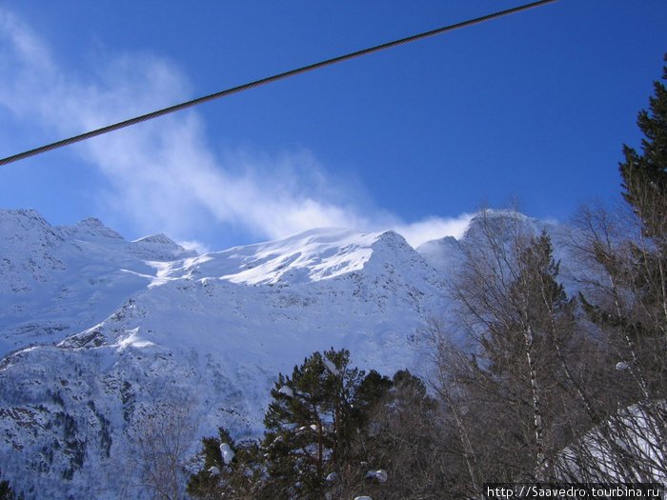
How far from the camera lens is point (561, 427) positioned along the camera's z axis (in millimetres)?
6781

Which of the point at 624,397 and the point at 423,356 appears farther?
the point at 423,356

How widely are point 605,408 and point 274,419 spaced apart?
13.2 meters

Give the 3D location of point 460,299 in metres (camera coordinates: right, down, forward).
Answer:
(2.59, 1.01, 9.24)

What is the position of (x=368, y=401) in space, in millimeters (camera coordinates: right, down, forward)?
(1300, 5664, 16953)

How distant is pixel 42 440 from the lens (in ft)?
208

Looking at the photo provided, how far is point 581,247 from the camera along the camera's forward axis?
838 centimetres

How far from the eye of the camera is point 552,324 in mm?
7570

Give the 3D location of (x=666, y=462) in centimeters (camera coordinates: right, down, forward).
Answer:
(351, 224, 477)

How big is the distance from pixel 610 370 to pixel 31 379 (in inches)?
3334

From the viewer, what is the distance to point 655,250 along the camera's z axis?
7.16m

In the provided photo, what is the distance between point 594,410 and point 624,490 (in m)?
1.48

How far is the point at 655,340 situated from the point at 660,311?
510mm

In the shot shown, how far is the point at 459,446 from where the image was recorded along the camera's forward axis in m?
10.9

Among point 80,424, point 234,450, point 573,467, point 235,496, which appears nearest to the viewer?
point 573,467

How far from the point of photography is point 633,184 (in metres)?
9.79

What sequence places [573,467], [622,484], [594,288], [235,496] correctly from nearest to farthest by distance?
[622,484], [573,467], [594,288], [235,496]

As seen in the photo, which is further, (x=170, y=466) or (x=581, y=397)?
(x=170, y=466)

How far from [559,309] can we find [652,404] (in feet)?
24.2

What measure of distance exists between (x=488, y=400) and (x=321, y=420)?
32.3 ft

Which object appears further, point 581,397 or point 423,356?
point 423,356

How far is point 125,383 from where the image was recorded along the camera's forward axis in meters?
76.6

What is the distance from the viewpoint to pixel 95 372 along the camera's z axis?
253 feet
